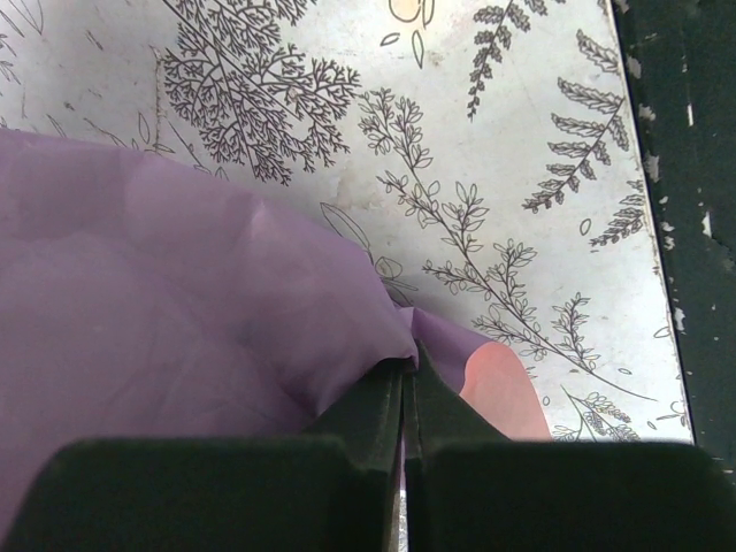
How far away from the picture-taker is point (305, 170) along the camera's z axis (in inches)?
5.72

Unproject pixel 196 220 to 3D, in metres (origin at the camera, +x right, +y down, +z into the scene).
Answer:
(-0.050, -0.016, 0.149)

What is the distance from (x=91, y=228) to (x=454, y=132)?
0.358ft

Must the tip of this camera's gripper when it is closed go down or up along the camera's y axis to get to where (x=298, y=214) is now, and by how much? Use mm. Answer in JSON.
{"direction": "up", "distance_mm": 39}

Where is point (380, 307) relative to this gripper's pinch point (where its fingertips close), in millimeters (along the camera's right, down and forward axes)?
(-8, -12, -14)

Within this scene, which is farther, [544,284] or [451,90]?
[544,284]

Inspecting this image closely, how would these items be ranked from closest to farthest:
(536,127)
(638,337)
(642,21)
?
(642,21) → (536,127) → (638,337)

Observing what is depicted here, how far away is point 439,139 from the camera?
4.78 inches

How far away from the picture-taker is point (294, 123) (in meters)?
0.14

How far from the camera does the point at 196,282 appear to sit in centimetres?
14.7

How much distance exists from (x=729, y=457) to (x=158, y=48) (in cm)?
21.9

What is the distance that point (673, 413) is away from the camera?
0.507 ft

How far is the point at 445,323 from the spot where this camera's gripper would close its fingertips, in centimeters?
1.4

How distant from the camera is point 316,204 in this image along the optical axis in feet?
0.50

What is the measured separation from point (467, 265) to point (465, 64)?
5.8cm

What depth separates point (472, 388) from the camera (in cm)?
13.4

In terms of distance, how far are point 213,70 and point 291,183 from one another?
0.04 m

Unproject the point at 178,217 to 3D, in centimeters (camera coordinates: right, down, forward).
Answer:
(-5.5, -1.7, 15.0)

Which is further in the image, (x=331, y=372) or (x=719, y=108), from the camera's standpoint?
(x=331, y=372)

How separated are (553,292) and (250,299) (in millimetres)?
88

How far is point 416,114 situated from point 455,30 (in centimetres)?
2.2

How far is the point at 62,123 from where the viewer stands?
0.17 metres

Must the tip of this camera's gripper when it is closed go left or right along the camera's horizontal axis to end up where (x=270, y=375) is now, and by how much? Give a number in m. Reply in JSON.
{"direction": "left", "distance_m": 0.039}

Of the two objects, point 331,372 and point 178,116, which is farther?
point 178,116

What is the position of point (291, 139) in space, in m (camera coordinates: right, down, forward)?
(-0.021, -0.038, 0.139)

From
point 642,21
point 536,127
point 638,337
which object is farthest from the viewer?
point 638,337

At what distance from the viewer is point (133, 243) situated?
15.1 cm
